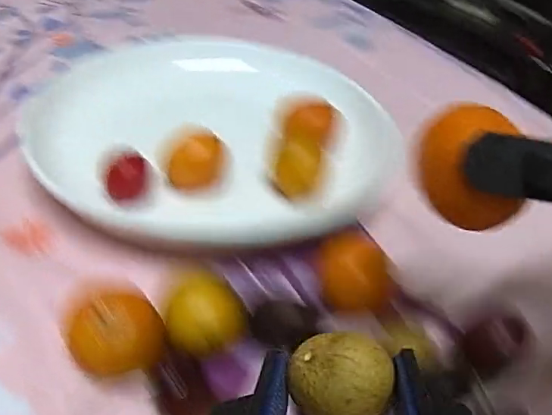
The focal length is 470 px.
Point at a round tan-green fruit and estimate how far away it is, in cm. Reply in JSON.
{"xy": [341, 378], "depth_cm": 11.1}
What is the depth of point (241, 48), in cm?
38.2
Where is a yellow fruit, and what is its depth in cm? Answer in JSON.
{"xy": [205, 314], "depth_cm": 18.3}
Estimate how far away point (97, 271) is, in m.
0.215
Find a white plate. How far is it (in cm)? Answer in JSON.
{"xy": [163, 92], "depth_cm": 34.1}
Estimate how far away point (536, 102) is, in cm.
106.1
